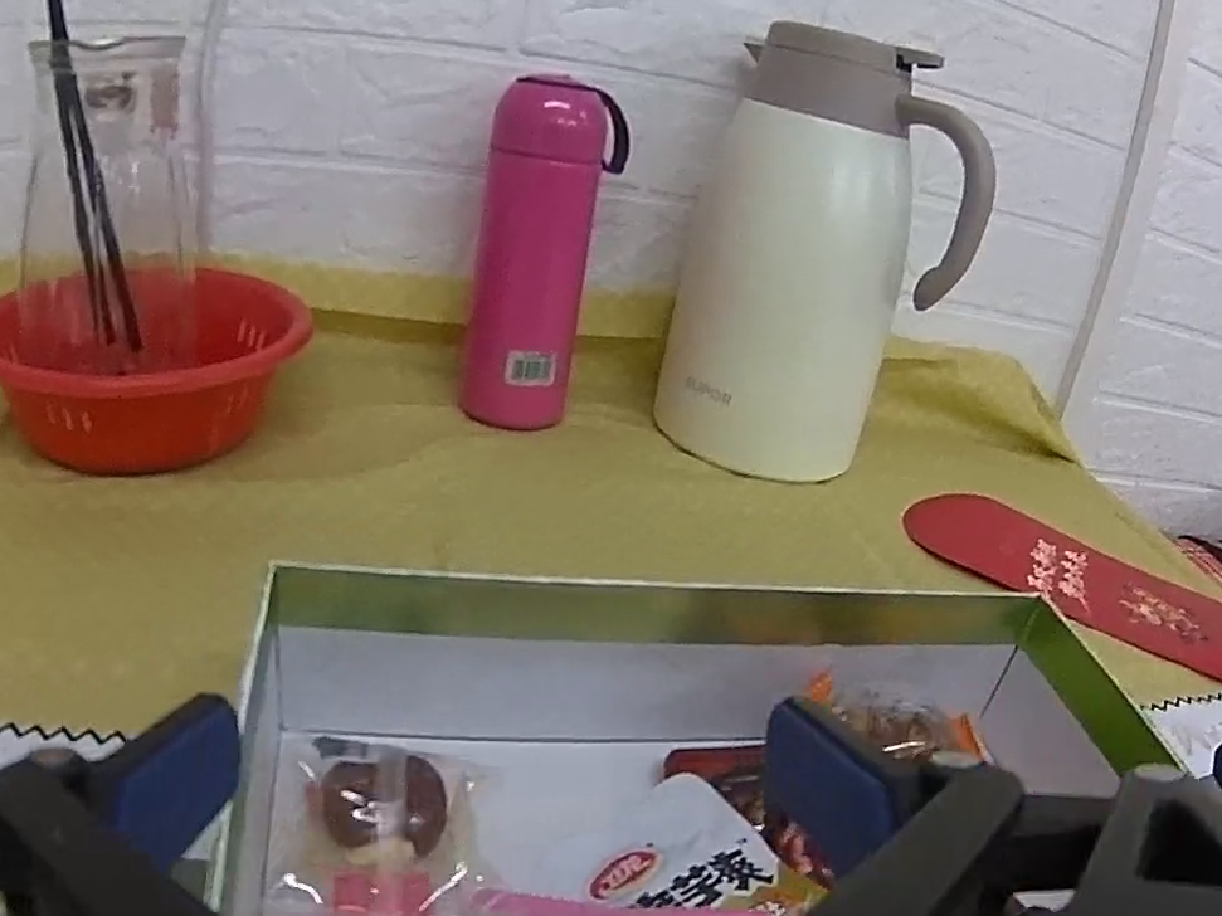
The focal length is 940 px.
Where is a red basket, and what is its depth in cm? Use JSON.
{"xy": [164, 419], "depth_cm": 41.3}
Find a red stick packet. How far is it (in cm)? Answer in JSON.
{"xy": [975, 532], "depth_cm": 49.9}
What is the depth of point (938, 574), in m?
0.461
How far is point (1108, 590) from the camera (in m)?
0.466
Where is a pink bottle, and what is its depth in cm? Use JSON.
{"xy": [555, 135], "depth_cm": 47.5}
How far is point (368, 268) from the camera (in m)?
0.568
